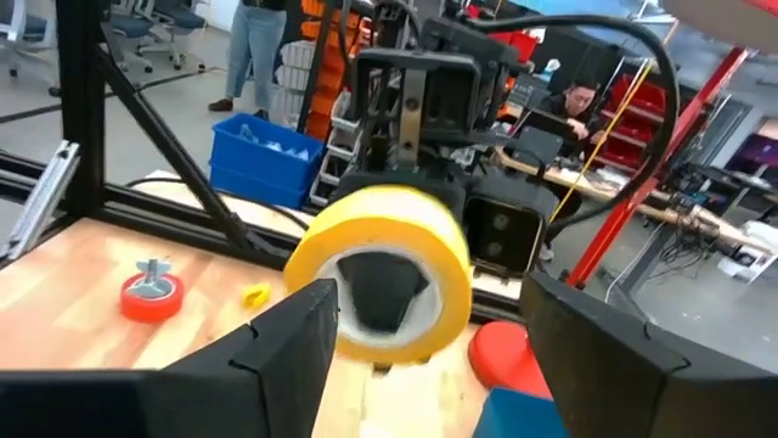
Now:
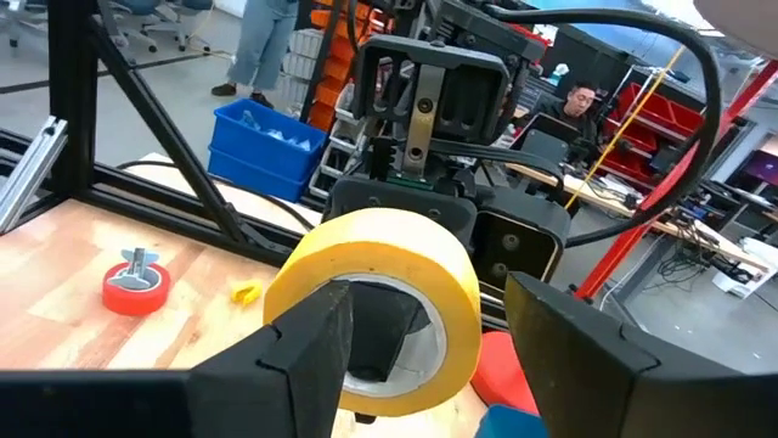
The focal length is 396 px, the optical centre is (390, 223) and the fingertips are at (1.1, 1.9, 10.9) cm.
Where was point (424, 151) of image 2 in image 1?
[415, 145]
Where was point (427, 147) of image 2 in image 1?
[417, 141]
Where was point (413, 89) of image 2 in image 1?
[401, 91]
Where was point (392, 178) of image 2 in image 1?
[388, 171]
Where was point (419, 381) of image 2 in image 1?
[421, 333]
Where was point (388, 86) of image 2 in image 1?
[380, 96]
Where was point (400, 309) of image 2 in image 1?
[401, 274]
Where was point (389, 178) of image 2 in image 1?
[386, 171]
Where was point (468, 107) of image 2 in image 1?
[450, 104]
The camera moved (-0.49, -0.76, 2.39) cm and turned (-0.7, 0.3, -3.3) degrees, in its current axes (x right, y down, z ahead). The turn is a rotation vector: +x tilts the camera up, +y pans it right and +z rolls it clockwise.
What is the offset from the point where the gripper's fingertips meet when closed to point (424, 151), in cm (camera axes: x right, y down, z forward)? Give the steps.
Same point in image 1: (415, 145)
Lens distortion: small
Corrected for the turn = (415, 145) rotated by (0.7, -0.3, 3.3) degrees = (418, 142)
Parallax in y = 142 − 151 = -9 px, too small to triangulate
Depth ≈ 16.0 cm
Right of the camera = (x − centre x) × depth / focal length = (424 − 390) × 16.0 / 396 = 1.4 cm
Down from the camera = (y − centre y) × depth / focal length = (151 − 223) × 16.0 / 396 = -2.9 cm
Offset = (right, down, depth) − fingertips = (1.4, -2.9, 16.0) − (1.1, 1.9, 10.9) = (0.3, -4.8, 5.1) cm
Would closing now pinch that exact spot? no
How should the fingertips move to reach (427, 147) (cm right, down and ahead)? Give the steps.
Same point in image 1: (417, 141)
Lens distortion: small
Corrected for the turn = (417, 141) rotated by (0.7, -0.3, 3.3) degrees = (420, 138)
Parallax in y = 138 − 147 = -9 px, too small to triangulate
Depth ≈ 16.0 cm
Right of the camera = (x − centre x) × depth / focal length = (427 − 390) × 16.0 / 396 = 1.5 cm
Down from the camera = (y − centre y) × depth / focal length = (147 − 223) × 16.0 / 396 = -3.1 cm
Offset = (right, down, depth) − fingertips = (1.5, -3.1, 16.0) − (1.1, 1.9, 10.9) = (0.4, -5.0, 5.1) cm
Would closing now pinch that exact spot? no
